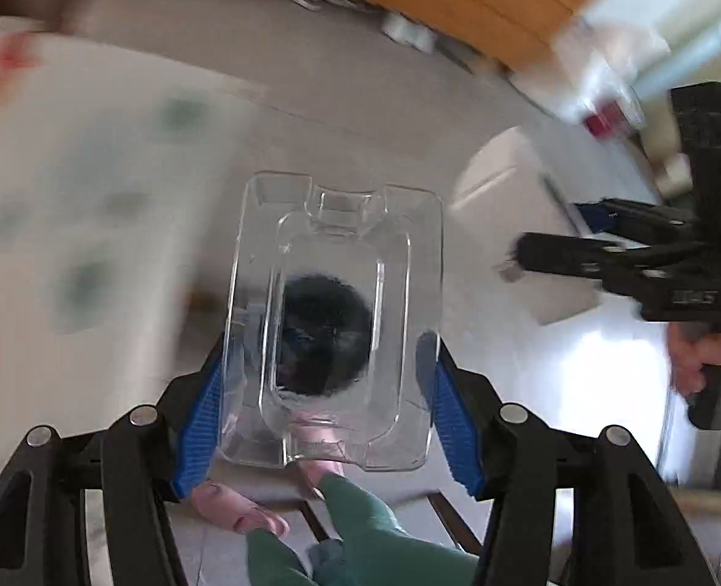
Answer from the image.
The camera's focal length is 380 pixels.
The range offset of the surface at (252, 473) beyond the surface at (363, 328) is 0.671 m.
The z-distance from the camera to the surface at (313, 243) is 0.112 m.
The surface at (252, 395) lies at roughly 0.101 m from the camera.
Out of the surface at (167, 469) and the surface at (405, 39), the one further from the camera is the surface at (405, 39).
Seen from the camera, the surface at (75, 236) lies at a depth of 0.163 m.
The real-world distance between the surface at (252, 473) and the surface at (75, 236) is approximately 0.770 m.
